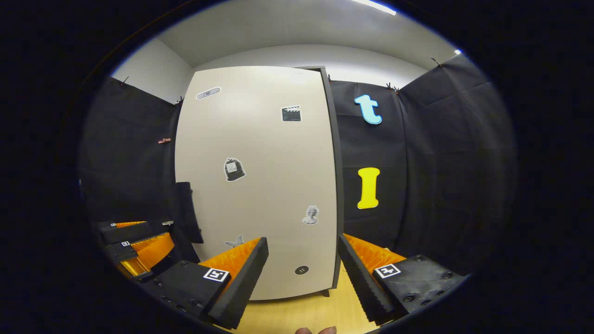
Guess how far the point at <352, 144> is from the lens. approximately 0.860 m
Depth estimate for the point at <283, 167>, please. approximately 0.312 m
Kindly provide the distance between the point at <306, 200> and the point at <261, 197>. approximately 0.100 m
